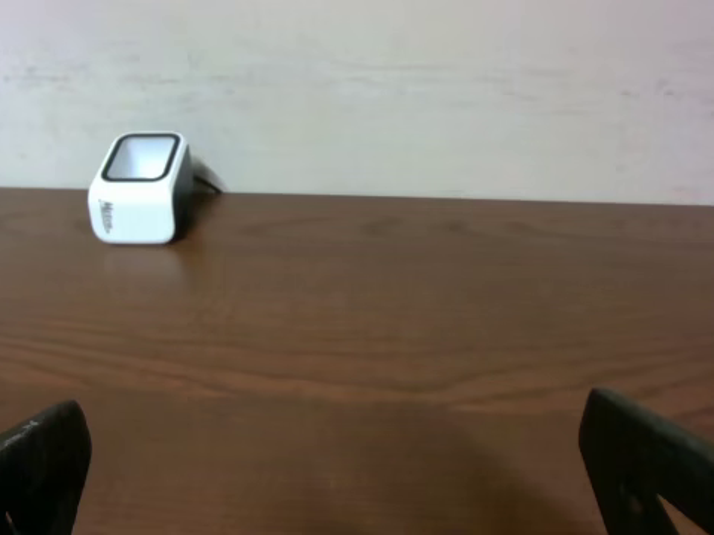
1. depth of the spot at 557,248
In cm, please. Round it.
49 cm
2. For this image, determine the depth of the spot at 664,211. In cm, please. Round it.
58 cm
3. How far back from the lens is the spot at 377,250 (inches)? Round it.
19 in
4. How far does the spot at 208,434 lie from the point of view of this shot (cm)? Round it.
29 cm
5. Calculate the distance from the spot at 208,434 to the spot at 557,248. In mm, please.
375 mm
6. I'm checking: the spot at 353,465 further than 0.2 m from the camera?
Yes
